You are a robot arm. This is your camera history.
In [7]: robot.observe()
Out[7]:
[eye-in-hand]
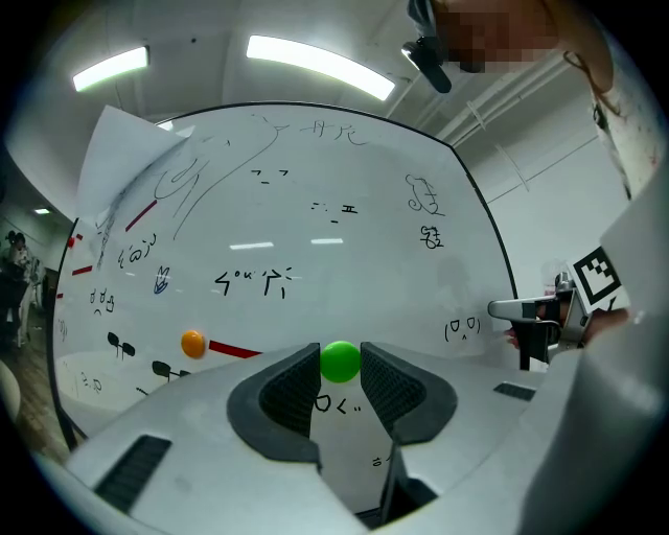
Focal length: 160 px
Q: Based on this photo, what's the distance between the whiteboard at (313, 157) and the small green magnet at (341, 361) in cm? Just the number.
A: 30.7
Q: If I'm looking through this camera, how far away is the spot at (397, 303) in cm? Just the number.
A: 19.5
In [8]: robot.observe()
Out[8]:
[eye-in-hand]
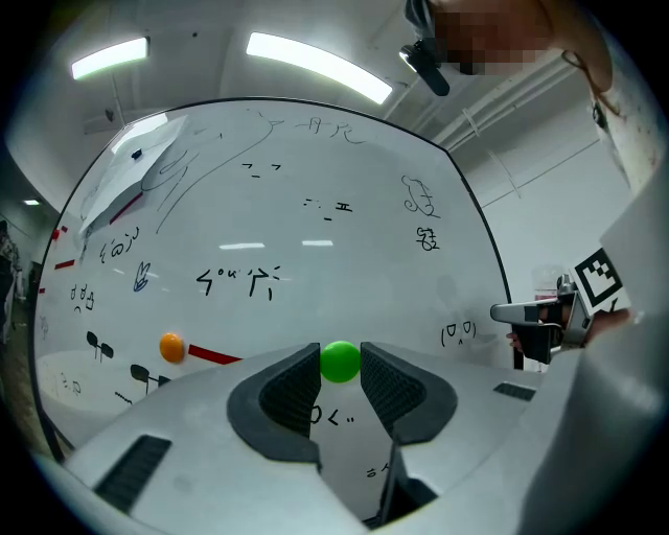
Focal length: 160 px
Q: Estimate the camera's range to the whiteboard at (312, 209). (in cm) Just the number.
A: 20.0
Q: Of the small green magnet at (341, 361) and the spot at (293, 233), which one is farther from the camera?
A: spot at (293, 233)
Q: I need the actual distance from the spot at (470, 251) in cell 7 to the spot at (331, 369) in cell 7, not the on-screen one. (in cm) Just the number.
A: 32.7
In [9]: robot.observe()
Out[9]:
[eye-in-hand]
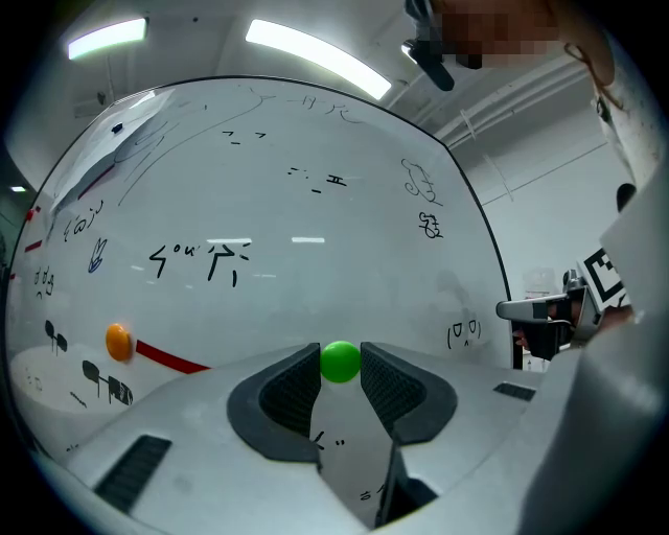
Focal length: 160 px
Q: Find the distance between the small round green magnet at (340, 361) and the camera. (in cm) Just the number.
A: 10.7
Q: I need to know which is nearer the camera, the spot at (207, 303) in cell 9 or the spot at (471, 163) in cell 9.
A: spot at (207, 303) in cell 9
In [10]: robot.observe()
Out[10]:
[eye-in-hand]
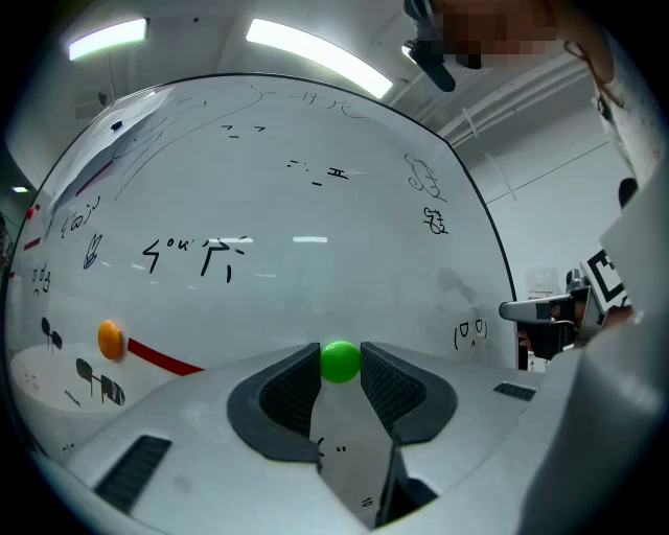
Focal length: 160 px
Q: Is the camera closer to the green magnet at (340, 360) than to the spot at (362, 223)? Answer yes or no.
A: yes
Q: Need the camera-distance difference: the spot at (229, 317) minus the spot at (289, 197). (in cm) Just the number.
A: -4.2
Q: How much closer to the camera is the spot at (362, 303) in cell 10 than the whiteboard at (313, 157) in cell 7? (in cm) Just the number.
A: 12.4
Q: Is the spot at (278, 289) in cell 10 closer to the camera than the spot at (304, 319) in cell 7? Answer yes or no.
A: yes
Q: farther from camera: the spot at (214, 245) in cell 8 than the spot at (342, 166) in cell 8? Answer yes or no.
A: no
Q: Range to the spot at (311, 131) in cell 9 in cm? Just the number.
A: 19.2
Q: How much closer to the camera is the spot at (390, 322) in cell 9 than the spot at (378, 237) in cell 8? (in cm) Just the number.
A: 7.2
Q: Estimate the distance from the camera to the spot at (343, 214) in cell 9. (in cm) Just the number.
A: 15.9
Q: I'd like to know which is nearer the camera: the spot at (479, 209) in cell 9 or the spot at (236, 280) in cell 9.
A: spot at (236, 280) in cell 9
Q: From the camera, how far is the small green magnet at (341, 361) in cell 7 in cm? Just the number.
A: 10.1
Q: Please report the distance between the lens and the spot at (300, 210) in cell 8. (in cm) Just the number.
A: 19.5
